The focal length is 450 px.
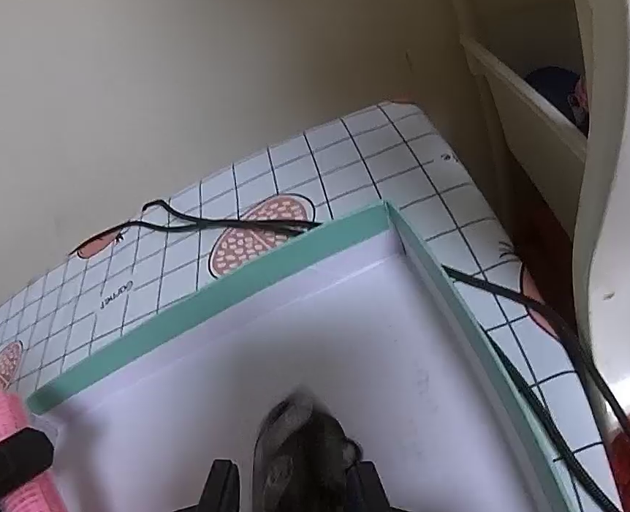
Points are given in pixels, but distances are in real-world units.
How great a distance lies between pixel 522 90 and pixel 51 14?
1.157ft

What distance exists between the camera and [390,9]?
0.328 metres

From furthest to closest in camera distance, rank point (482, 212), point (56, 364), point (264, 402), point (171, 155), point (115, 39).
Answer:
point (171, 155), point (115, 39), point (56, 364), point (482, 212), point (264, 402)

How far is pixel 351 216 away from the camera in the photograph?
0.189 m

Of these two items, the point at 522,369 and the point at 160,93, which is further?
the point at 160,93

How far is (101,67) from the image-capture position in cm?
33.1

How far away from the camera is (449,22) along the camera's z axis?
335mm

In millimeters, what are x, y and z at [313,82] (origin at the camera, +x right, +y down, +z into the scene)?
(0, -151, 369)

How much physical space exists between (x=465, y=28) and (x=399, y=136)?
0.461 ft

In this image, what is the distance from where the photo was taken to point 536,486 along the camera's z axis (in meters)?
0.108

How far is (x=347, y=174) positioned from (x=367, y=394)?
14.8 centimetres

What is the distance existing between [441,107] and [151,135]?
0.260m

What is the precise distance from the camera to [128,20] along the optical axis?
310mm

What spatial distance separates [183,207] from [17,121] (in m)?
0.201

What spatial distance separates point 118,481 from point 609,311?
0.221 meters

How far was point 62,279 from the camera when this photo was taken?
0.348m

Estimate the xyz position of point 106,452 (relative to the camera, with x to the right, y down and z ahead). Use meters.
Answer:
(-0.106, 0.095, 0.194)

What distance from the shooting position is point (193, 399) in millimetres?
194

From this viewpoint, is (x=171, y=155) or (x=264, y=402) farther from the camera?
(x=171, y=155)

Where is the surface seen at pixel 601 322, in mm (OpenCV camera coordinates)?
(101, 18, 134)

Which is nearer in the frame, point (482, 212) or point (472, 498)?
point (472, 498)

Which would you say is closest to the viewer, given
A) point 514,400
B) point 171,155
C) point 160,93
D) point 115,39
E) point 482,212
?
point 514,400

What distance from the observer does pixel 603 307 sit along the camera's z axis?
0.132 metres
